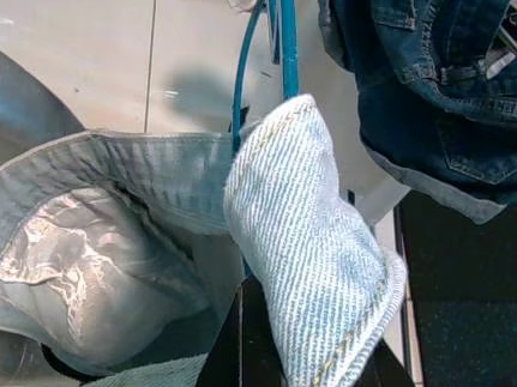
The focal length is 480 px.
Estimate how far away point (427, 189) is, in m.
0.524
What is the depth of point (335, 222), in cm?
7.9
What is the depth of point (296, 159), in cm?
8.3
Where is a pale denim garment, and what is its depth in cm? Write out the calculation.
Position in the image: (334, 286)
Edges: (267, 307), (405, 268)
Span in pixels = √((405 − 267)² + (307 − 268)²) = 143 px
Physical span ≈ 2.3 cm
Depth = focal length × physical span / span in pixels = 480 × 2.3 / 143 = 7.7 cm
